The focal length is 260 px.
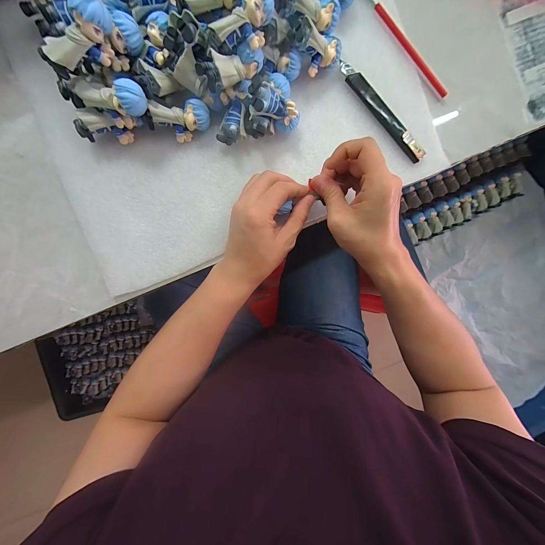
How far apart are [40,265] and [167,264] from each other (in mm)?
130

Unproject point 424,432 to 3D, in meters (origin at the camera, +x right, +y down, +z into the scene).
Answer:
(0.120, 0.127, 0.202)

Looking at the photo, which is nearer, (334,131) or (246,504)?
(246,504)

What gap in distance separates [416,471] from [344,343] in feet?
1.002

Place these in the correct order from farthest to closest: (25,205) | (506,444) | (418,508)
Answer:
(25,205), (506,444), (418,508)

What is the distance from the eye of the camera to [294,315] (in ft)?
1.648

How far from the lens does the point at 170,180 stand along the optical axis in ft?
0.897

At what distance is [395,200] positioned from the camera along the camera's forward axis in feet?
0.702

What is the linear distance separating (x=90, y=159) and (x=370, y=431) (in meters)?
0.361

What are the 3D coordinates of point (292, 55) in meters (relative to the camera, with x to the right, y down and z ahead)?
(0.020, -0.216, 0.254)

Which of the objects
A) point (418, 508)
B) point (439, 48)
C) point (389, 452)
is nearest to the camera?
point (418, 508)

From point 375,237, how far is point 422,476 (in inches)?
6.93

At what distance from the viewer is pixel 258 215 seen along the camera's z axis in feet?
0.723

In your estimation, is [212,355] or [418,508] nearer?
[418,508]

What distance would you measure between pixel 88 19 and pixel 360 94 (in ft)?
0.832

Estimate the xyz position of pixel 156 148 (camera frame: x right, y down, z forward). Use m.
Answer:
(-0.123, -0.131, 0.271)

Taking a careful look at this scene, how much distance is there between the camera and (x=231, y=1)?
21.9 cm

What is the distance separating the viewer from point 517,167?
54.9cm

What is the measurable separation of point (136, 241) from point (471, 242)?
2.096 ft

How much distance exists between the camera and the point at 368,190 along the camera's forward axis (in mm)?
213

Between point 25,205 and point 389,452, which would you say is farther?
point 25,205

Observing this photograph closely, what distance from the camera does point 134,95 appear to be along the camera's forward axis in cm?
21.8

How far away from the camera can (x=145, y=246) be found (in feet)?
0.894
